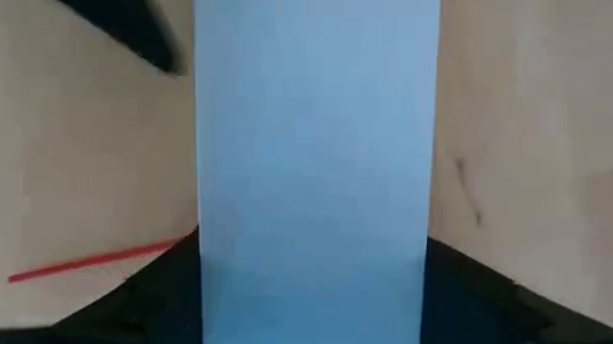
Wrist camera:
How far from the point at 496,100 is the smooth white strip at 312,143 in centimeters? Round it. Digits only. 8
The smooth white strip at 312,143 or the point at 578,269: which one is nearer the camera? smooth white strip at 312,143
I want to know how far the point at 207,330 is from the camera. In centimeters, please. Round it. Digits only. 8
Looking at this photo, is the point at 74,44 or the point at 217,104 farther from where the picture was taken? point at 74,44
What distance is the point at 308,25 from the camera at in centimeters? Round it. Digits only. 8
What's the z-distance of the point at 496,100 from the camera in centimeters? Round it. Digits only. 13
